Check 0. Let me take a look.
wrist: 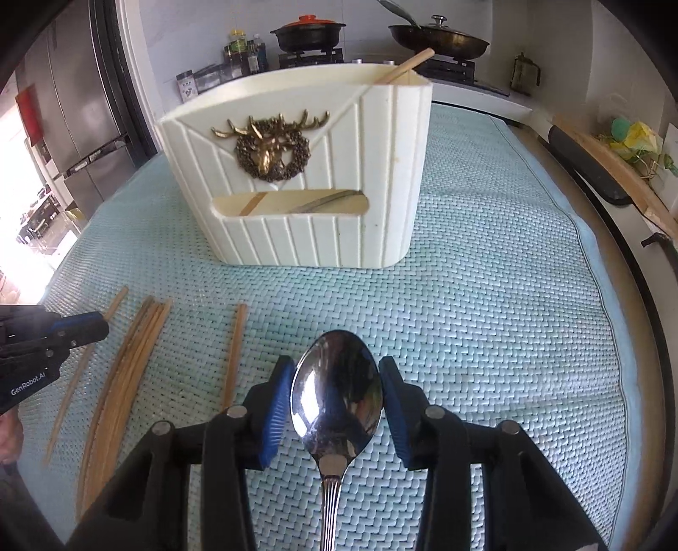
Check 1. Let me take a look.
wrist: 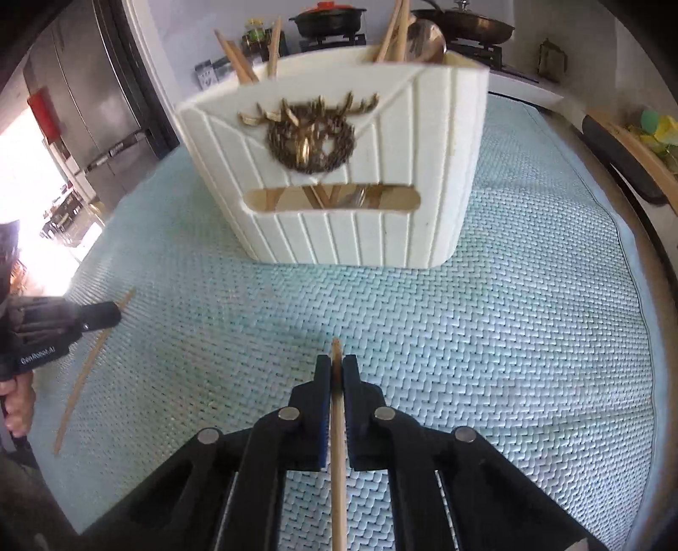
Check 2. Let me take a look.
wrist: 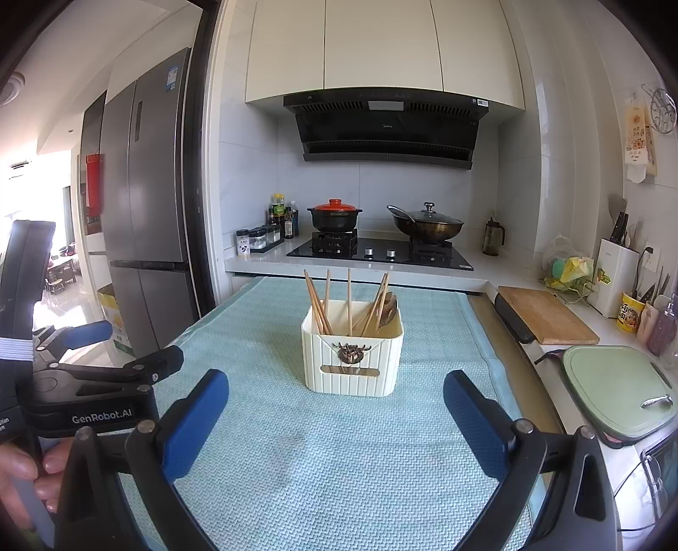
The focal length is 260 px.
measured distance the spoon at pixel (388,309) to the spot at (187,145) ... 96.6 cm
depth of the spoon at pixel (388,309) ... 47.3 cm
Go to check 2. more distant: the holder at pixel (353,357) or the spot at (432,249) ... the spot at (432,249)
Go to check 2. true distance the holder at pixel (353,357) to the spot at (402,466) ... 18.5 cm
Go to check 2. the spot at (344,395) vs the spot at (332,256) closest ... the spot at (344,395)
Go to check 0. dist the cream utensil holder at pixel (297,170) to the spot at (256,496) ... 17.3 cm
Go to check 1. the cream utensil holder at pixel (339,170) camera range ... 10.0 cm
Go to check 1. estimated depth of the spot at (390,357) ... 13.6 cm
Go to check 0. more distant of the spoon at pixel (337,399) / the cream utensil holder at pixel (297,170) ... the cream utensil holder
